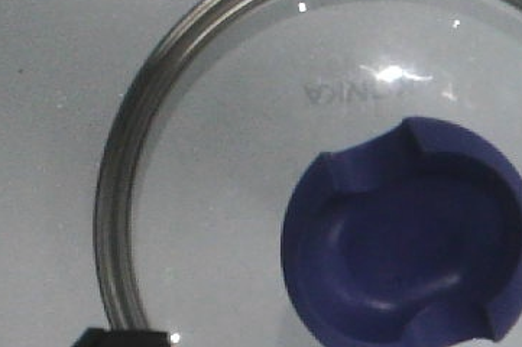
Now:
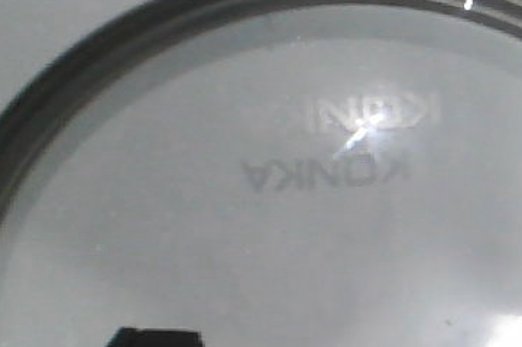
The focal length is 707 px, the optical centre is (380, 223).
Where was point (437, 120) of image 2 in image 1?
[430, 54]
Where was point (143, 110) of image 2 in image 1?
[240, 51]
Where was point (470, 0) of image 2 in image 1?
out of view
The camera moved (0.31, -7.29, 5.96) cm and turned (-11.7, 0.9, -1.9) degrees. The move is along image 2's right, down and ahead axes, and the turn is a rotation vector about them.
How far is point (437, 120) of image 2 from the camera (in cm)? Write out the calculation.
Same point in image 1: (430, 54)
Lens distortion: small
Corrected for the turn = (430, 54) rotated by (11.7, -0.9, 1.9) degrees = (431, -107)
Disparity in y = -107 - 120 = -227 px
Pixels from centre = -107 - 223 = -330 px
Depth = (focal length · move down - pixels from centre · move ahead) / disparity = (707 · (-7.29) - (-330) · 5.96) / (-227) = (-5154.03 - (-1966.8)) / (-227) = -3187.23 / (-227) = 14.0 cm
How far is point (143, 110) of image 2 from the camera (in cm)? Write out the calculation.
Same point in image 1: (240, 51)
Lens distortion: small
Corrected for the turn = (240, 51) rotated by (11.7, -0.9, 1.9) degrees = (226, -118)
Disparity in y = -118 - 110 = -228 px
Pixels from centre = -118 - 223 = -341 px
Depth = (focal length · move down - pixels from centre · move ahead) / disparity = (707 · (-7.29) - (-341) · 5.96) / (-228) = (-5154.03 - (-2032.36)) / (-228) = -3121.67 / (-228) = 13.7 cm
